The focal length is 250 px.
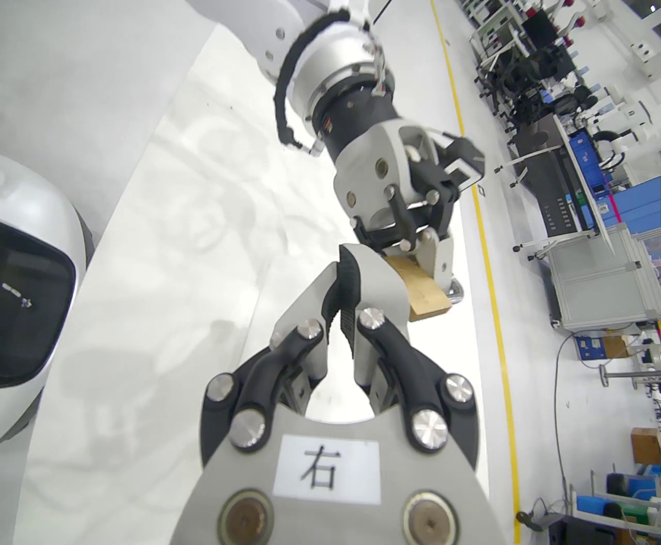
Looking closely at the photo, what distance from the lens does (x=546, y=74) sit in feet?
11.081

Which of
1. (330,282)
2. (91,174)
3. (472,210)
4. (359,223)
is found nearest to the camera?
(330,282)

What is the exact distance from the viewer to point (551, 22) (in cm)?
312.8

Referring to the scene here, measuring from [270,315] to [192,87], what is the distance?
1.088 feet

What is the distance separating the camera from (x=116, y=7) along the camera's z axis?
3.340 ft

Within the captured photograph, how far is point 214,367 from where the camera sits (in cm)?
24.8

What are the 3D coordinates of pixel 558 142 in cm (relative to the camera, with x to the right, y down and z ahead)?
(275.9, -141.2, 277.8)

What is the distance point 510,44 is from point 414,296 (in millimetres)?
5603

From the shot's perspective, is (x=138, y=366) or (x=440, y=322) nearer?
(x=138, y=366)

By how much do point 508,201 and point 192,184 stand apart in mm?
3523

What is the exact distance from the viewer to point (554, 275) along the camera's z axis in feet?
9.110

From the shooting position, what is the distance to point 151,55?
104.7 centimetres

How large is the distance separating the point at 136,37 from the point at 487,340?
9.128 feet

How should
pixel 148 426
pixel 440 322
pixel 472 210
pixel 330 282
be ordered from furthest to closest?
pixel 472 210
pixel 440 322
pixel 148 426
pixel 330 282

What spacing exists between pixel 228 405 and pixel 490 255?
2.681 m

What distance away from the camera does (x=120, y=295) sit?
0.749 feet

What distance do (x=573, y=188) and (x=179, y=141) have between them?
11.807 feet

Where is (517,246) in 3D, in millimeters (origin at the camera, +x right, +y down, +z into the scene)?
(2017, -138, 2575)

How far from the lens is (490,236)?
238.2 centimetres

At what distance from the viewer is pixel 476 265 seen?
2090 mm

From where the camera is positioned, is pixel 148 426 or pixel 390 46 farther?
pixel 390 46

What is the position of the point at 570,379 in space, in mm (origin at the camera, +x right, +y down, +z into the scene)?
(2505, 1237, 2358)

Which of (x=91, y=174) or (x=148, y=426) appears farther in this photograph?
(x=91, y=174)
